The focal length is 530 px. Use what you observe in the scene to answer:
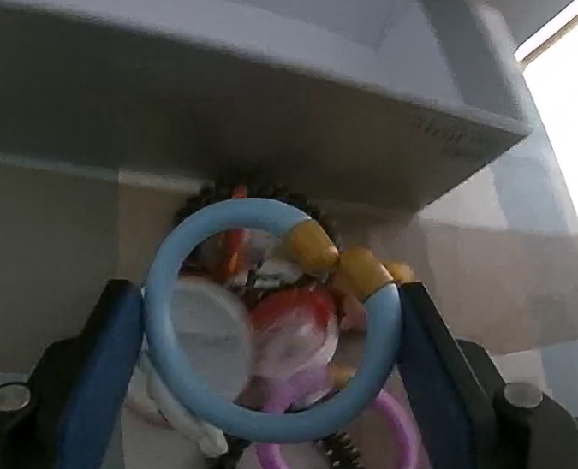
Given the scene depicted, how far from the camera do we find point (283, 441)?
0.102 m

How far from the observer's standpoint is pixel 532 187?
0.923 ft

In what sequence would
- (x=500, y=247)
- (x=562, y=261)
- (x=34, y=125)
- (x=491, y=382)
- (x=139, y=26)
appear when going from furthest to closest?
(x=562, y=261) > (x=500, y=247) > (x=34, y=125) > (x=139, y=26) > (x=491, y=382)

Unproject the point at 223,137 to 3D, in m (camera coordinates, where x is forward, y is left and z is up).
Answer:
(0.152, 0.019, 0.028)

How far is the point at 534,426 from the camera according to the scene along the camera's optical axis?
7.2cm

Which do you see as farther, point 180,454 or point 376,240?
point 376,240

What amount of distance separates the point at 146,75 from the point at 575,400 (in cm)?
24.3

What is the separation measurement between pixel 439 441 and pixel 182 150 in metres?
0.111

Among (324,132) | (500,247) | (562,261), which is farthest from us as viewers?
(562,261)

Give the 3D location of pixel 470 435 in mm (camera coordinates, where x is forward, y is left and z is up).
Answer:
(74, -28, -32)

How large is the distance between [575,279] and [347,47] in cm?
18.1

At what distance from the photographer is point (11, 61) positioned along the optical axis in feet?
0.351

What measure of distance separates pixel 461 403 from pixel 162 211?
114 mm

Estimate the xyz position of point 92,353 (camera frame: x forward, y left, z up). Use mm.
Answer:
(88, 34, -22)

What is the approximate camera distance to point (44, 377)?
0.267 feet

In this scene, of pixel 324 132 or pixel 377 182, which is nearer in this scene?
pixel 324 132

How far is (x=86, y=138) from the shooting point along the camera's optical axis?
142 mm

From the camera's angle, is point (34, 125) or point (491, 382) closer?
point (491, 382)

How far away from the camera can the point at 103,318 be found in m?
0.097

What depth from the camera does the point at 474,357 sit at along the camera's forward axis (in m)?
0.091

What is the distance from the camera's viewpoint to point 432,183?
20.4 cm

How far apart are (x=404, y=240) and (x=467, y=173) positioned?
37mm

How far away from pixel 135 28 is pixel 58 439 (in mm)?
85
